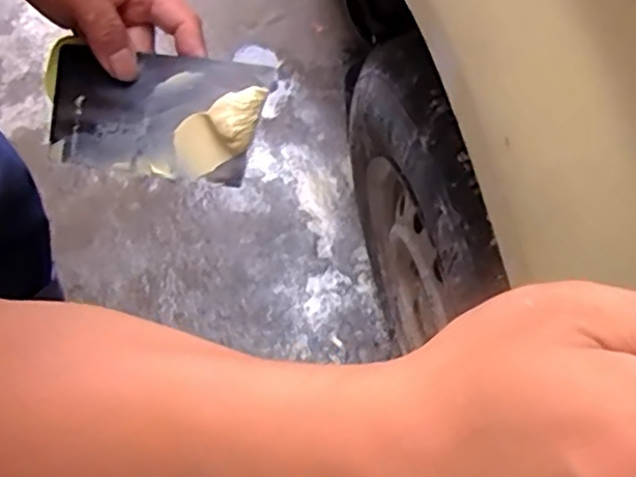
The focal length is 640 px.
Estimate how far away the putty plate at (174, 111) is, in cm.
39.1
